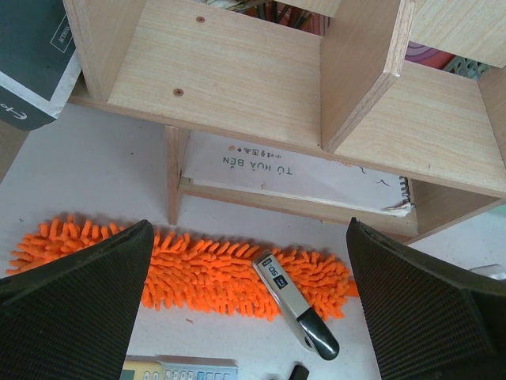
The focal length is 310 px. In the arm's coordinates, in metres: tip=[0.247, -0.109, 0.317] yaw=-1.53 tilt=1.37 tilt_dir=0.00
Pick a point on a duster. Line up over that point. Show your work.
Duster: at (205, 273)
Spot straight below the gripper: (199, 306)
Gap right in the picture ≈ 0.005 m
Gap up in the picture ≈ 0.040 m
Picture right, in the arm's axes = (cos(yaw), sin(yaw)) = (cos(-1.53), sin(-1.53)) = (0.041, -0.999)
Picture up, in the arm's axes = (-sin(yaw), cos(yaw)) = (0.999, 0.041)
Move = gap right × picture right + gap up × picture up = 0.005 × (0.041, -0.999) + 0.040 × (0.999, 0.041) = (0.040, -0.003) m
Goal = tip + move = (0.247, -0.109) + (0.040, -0.003) = (0.287, -0.112) m
Length of the move = √(0.040² + (-0.003)²) = 0.040 m
Lined up before the move (within 0.02 m)? 0.040 ≥ 0.02, so no
